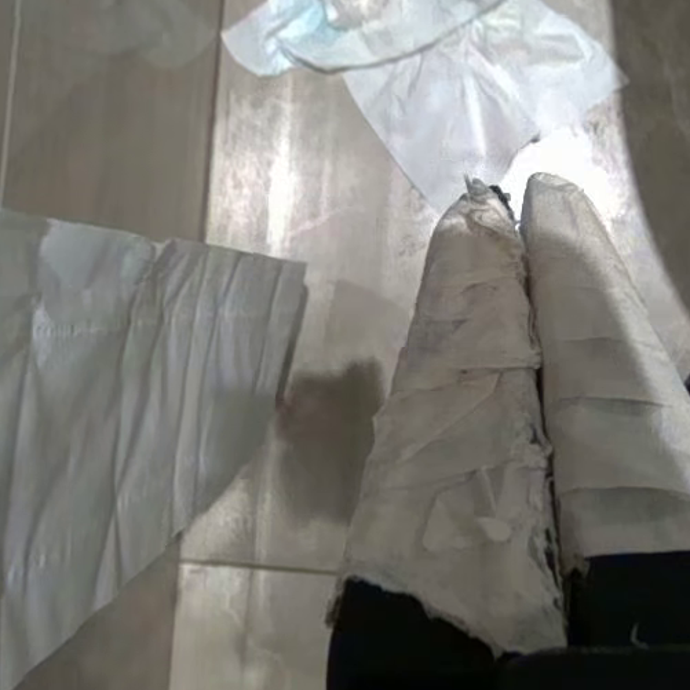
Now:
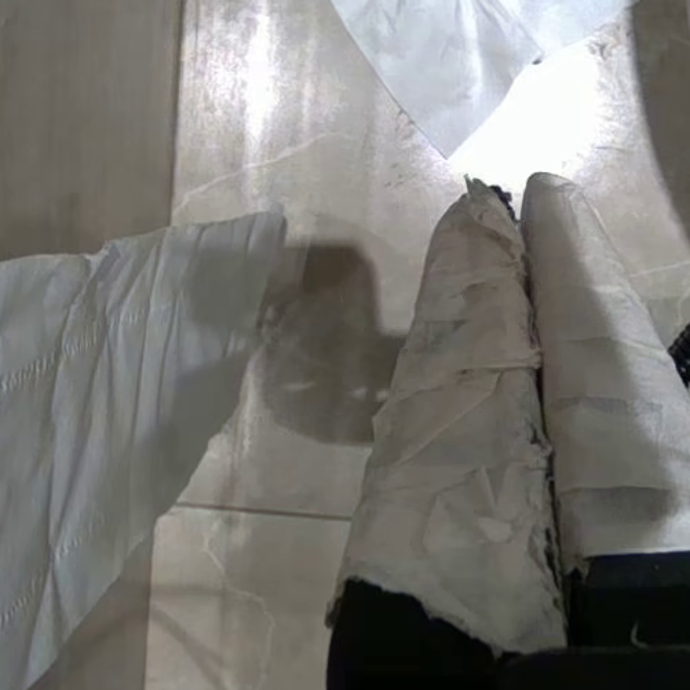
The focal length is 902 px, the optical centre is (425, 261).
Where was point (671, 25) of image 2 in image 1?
[657, 106]
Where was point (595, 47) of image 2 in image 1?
[589, 126]
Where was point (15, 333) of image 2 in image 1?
[102, 289]
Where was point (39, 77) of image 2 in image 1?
[93, 144]
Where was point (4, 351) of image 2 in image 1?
[93, 302]
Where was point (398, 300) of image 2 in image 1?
hidden
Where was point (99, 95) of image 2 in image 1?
[142, 167]
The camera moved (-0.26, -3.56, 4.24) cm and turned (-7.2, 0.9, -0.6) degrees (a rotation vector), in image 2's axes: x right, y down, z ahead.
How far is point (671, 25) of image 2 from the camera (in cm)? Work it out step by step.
In image 1: (657, 106)
Lens distortion: small
Corrected for the turn = (657, 106) rotated by (7.2, -0.9, 0.6) degrees = (651, -11)
Shift in y = -11 - 25 = -36 px
Pixels from centre = -11 - 261 = -272 px
Depth = (focal length * move down - pixels from centre * move ahead) / shift = (902 * (-3.56) - (-272) * 4.24) / (-36) = (-3211.12 - (-1153.28)) / (-36) = -2057.84 / (-36) = 57.2 cm
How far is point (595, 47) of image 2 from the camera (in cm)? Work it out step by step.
In image 1: (589, 126)
Lens distortion: small
Corrected for the turn = (589, 126) rotated by (7.2, -0.9, 0.6) degrees = (581, 10)
Shift in y = 10 - 47 = -37 px
Pixels from centre = 10 - 261 = -251 px
Depth = (focal length * move down - pixels from centre * move ahead) / shift = (902 * (-3.56) - (-251) * 4.24) / (-37) = (-3211.12 - (-1064.24)) / (-37) = -2146.88 / (-37) = 58.0 cm
